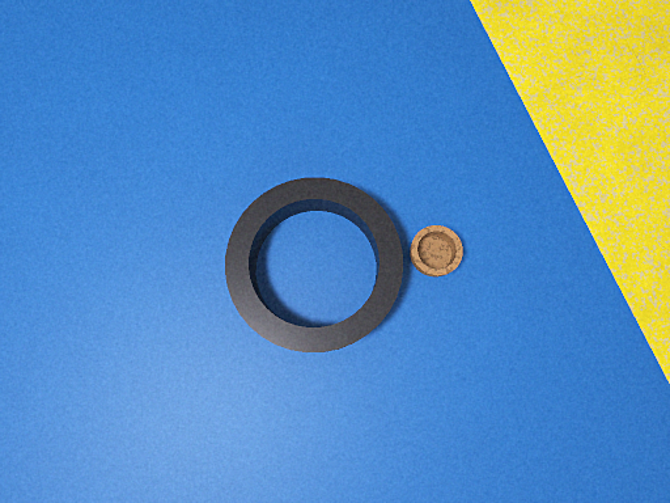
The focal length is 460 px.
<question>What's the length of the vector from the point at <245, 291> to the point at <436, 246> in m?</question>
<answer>About 0.121 metres.</answer>
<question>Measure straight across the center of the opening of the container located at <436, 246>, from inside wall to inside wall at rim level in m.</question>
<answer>About 0.023 metres.</answer>
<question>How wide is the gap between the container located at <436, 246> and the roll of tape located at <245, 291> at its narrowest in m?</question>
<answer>About 0.007 metres.</answer>
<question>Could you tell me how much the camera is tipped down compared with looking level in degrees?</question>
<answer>About 78°.</answer>
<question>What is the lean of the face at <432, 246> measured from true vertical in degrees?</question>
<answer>About 90°.</answer>
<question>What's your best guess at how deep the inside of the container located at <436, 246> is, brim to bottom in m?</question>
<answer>About 0.010 metres.</answer>
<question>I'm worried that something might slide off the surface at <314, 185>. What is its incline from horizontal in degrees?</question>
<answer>About 0°.</answer>
